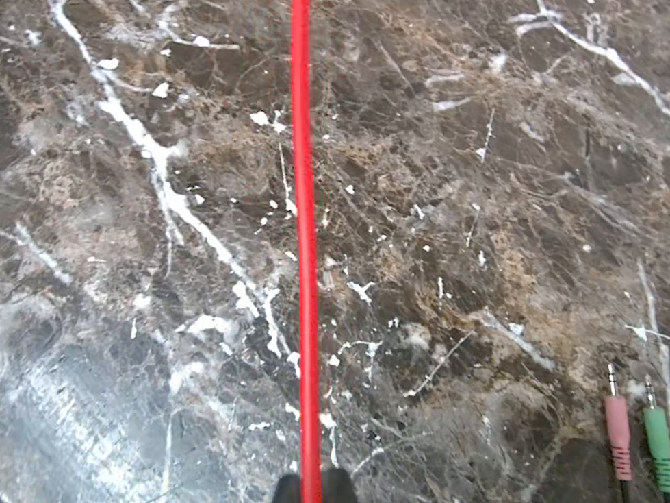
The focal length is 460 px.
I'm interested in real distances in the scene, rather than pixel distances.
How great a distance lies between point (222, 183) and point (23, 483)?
0.550 ft

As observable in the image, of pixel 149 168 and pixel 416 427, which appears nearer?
pixel 416 427

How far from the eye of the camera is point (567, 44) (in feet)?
0.941

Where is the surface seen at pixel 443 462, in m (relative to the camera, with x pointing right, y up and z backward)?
(0.051, -0.093, -0.225)

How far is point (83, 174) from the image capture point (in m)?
0.256

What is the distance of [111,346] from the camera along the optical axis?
233 millimetres

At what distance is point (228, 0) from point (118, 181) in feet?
0.431

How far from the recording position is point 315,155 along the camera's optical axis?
26.3 cm

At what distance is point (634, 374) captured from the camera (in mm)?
238

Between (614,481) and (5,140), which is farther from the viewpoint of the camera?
(5,140)

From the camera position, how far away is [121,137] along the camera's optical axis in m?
0.263

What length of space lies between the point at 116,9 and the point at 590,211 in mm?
308

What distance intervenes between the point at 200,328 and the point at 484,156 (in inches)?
7.12

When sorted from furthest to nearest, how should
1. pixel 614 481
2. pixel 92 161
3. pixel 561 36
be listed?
pixel 561 36 > pixel 92 161 > pixel 614 481

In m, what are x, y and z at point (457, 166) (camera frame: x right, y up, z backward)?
(0.069, 0.045, -0.264)

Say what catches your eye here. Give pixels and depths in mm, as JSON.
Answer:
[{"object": "pink plug", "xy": [619, 429], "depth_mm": 228}, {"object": "green plug", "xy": [658, 436], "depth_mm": 226}]

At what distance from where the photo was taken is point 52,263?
243mm

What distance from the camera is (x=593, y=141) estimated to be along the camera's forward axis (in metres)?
0.270
